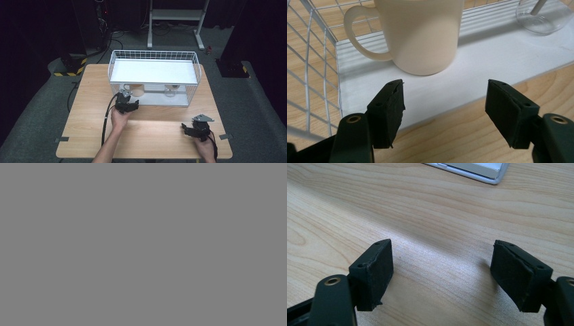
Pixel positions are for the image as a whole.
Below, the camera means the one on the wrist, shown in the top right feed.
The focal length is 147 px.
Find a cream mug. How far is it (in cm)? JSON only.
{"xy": [422, 33], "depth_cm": 12.8}
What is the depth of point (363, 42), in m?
0.210
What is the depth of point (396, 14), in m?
0.116
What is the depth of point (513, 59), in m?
0.196
